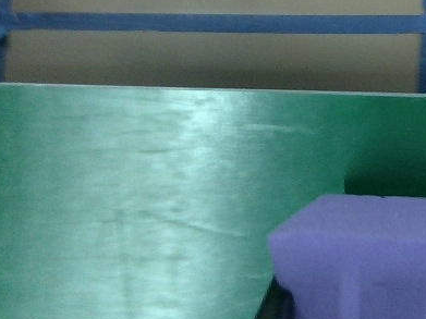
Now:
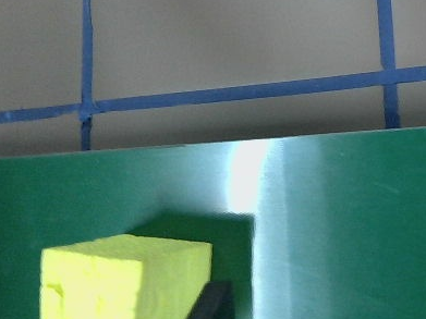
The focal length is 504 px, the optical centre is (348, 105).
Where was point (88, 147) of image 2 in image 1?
[3, 75]
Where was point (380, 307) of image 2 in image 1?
out of view
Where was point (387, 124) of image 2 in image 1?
[419, 84]
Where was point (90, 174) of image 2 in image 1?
[6, 116]
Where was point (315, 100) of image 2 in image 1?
[327, 44]
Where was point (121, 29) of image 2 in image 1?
out of view
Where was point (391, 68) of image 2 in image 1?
out of view
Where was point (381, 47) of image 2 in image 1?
out of view
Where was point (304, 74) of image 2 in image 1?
[315, 8]
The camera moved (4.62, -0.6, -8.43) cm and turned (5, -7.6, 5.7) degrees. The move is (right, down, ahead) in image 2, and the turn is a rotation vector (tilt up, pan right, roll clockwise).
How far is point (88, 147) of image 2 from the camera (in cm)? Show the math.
Same point in image 1: (3, 75)
Lens distortion: small
Corrected for the turn = (3, 75) rotated by (-5, 7.6, -5.7) degrees = (94, 148)
Parallax in x = 94 - 88 = 6 px, too small to triangulate
Estimated depth ≈ 40.1 cm
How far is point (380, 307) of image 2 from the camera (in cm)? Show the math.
Same point in image 1: out of view, so can't triangulate
Estimated depth ≈ 26.2 cm
